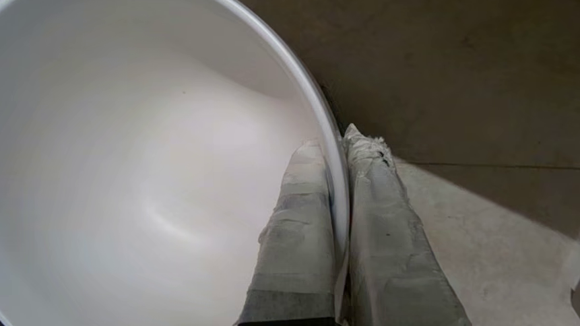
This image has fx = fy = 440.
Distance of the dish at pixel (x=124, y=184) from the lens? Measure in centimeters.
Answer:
16.8 centimeters from the camera.
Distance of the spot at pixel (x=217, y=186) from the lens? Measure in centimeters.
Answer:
16.9 centimeters from the camera.
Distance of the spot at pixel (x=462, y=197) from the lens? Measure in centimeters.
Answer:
65.6 centimeters from the camera.
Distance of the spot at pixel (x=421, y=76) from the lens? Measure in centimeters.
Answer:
66.0 centimeters from the camera.
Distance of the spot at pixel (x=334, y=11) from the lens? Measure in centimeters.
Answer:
69.8 centimeters from the camera.
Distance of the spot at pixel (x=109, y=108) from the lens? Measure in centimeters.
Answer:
15.8 centimeters from the camera.
